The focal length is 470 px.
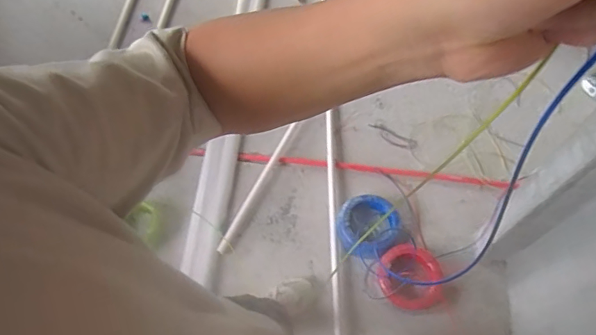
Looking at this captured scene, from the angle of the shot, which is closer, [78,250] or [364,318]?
[78,250]

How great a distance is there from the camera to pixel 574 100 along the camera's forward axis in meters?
1.953

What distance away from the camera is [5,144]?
0.766 ft

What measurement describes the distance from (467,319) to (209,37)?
1497mm

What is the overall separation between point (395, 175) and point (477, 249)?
39.8 centimetres

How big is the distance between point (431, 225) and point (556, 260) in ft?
1.500

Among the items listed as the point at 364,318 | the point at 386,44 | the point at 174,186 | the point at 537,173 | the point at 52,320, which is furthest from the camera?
the point at 174,186

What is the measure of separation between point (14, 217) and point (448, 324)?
1498 mm

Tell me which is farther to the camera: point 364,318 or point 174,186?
point 174,186

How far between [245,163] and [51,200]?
151.6 centimetres

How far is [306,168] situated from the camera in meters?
1.771

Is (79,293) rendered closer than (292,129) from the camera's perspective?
Yes

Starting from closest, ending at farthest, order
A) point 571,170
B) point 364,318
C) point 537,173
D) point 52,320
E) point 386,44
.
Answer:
1. point 52,320
2. point 386,44
3. point 571,170
4. point 537,173
5. point 364,318

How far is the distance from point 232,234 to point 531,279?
0.953m

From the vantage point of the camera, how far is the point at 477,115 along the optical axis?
1870mm

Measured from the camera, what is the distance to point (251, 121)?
14.47 inches

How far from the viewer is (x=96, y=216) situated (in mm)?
282

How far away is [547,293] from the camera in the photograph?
1.335 metres

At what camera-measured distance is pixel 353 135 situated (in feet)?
6.052

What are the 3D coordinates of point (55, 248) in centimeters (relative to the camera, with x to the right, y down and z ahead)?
(-12.2, 4.1, 23.9)

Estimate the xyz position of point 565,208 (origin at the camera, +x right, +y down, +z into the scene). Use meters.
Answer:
(0.711, 0.110, 1.256)

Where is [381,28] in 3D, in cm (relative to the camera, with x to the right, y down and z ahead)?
(4.4, -7.3, 25.0)

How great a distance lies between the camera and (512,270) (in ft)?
4.985
